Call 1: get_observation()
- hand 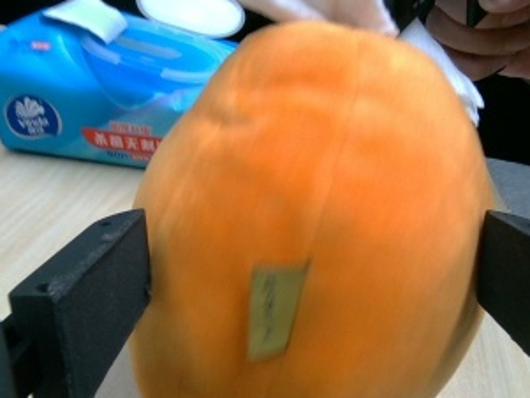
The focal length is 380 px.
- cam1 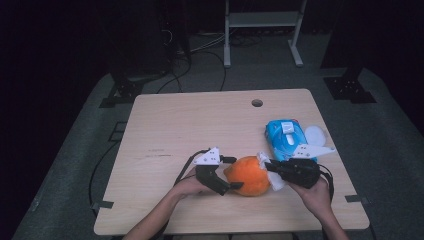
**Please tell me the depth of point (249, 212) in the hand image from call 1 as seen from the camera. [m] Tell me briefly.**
Somewhere near 0.08m.

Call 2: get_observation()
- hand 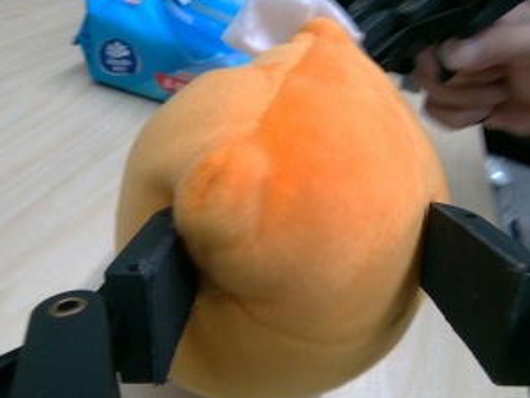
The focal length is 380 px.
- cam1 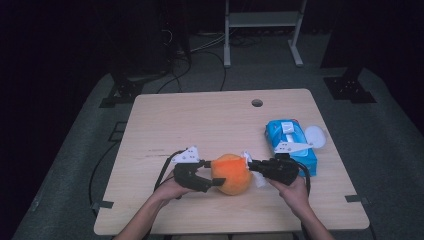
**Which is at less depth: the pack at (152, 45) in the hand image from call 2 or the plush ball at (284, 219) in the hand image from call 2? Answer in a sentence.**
The plush ball is nearer.

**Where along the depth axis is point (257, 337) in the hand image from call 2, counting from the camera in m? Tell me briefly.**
Looks like 0.08m.

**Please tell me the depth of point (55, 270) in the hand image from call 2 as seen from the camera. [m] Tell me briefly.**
Roughly 0.19m from the viewpoint.

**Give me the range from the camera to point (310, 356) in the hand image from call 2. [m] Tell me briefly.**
Roughly 0.09m from the viewpoint.

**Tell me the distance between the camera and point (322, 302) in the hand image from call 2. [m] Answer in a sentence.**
It's 0.08m away.

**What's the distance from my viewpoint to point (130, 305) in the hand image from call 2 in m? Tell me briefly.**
0.07m, roughly.

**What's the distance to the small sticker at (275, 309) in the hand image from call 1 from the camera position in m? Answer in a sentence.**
That's 0.08m.

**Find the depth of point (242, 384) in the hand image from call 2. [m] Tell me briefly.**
Estimated at 0.09m.

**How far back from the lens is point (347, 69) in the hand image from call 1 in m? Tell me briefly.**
Somewhere near 0.08m.

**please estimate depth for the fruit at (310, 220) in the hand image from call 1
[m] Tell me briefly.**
Depth: 0.08m.

